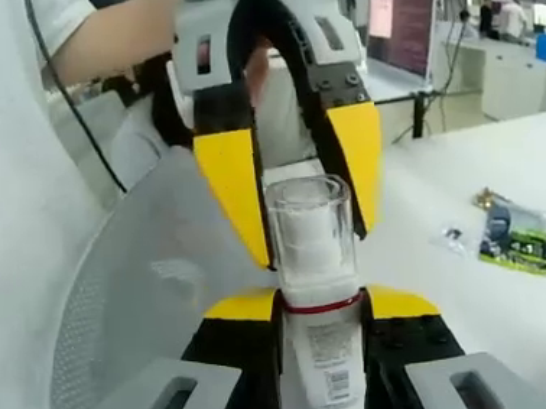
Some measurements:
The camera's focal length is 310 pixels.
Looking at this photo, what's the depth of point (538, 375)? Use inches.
7.3 inches

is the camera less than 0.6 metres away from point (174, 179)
yes

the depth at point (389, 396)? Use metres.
0.057 metres

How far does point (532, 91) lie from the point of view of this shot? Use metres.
1.712 metres

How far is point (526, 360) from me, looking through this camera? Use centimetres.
20.6 centimetres

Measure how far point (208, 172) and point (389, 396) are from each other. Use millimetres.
86 millimetres

